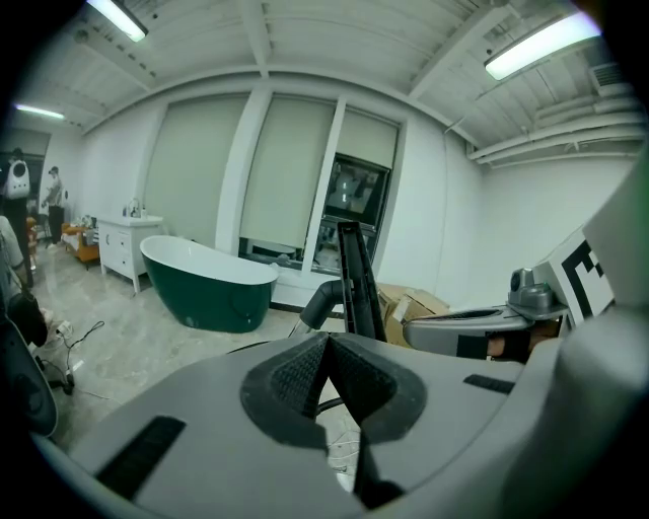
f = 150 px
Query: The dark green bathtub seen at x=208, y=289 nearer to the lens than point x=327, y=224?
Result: yep
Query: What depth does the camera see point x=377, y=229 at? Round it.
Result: About 6 ft.
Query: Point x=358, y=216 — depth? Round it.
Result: I'd say 6 ft.
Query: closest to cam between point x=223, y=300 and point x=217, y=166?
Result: That's point x=223, y=300.
